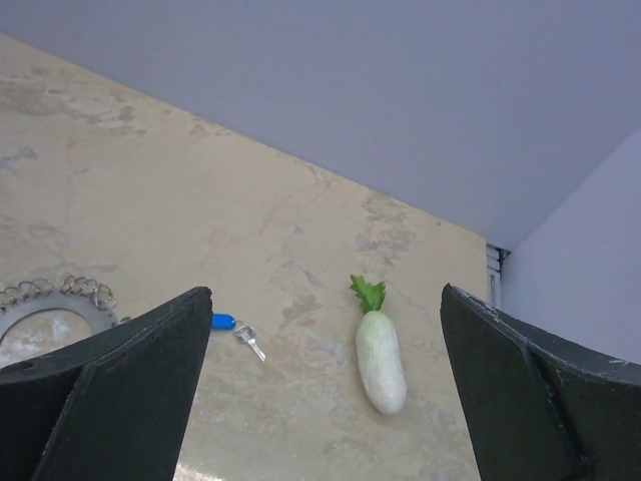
What's the distance to the spot at (167, 328) from the camera position, in inches? Leave out the unit.

4.2

What's the distance to the spot at (115, 330) from the camera position, in inches? Leave out the unit.

3.8

Tell me the distance from the viewpoint to the spot at (176, 220). [inches] Leave out the unit.

22.8

Is the distance from the camera to the spot at (66, 291) greater than the distance to the spot at (365, 199)? Answer yes or no.

no

Give me the direct distance from the spot at (167, 328) to the spot at (66, 291). [inches] Leave out the unit.

17.6

Find the depth of the spot at (435, 397). [inches] Leave out the unit.

20.4

Checking: how far is the spot at (609, 74) from my camera right now, in inches? Leave out the unit.

21.2

Q: distance between the spot at (609, 74) and the spot at (115, 330), in inches? Leave out the unit.

26.6

